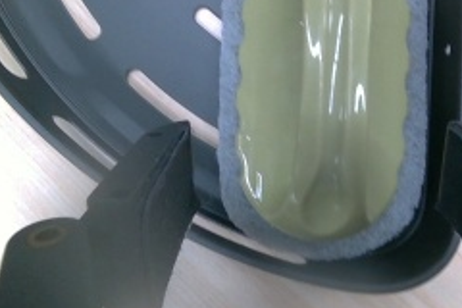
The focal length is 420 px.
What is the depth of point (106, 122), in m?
0.183
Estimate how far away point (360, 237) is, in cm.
15.7
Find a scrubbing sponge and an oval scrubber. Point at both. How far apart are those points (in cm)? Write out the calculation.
Scrubbing sponge: at (268, 218), depth ≈ 14.8 cm
Oval scrubber: at (324, 14), depth ≈ 14.1 cm
Gap in the image plane ≈ 7.3 cm
Depth gap = 14.8 - 14.1 = 0.7 cm
Straight-line distance = √(gap in the image plane² + depth gap²) = √(7.3² + 0.7²) = 7.3 cm
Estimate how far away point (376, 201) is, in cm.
14.7
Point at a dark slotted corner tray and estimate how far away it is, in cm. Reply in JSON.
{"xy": [153, 41], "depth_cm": 18.4}
